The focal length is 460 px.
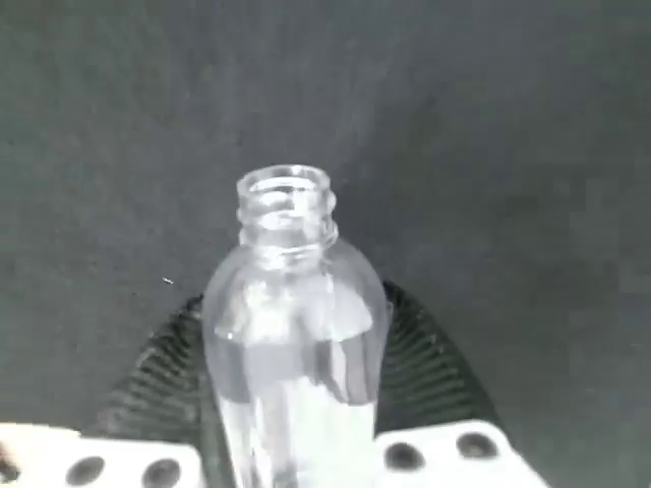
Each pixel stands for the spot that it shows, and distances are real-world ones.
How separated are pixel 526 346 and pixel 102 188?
0.508ft

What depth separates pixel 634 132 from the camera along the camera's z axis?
0.430ft

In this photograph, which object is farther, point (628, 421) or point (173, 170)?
point (628, 421)

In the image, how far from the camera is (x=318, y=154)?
0.139 m

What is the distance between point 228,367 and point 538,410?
0.447 ft

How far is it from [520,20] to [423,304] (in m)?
0.091

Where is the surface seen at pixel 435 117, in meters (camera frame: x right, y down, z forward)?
(0.033, -0.035, 0.132)

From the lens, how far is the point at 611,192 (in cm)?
14.0

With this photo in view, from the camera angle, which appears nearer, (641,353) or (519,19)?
(519,19)

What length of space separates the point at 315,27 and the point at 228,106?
32 mm

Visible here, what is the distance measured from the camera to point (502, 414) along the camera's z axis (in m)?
0.184

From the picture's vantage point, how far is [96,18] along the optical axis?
12.4 cm

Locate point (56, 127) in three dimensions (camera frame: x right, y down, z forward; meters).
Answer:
(-0.078, -0.033, 0.138)

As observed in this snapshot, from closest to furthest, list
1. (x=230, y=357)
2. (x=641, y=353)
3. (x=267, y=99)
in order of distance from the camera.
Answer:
(x=230, y=357) < (x=267, y=99) < (x=641, y=353)

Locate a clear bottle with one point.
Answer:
(293, 337)

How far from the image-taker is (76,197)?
14.8cm

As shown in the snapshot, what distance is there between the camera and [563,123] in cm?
13.1

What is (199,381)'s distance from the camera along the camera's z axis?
99mm
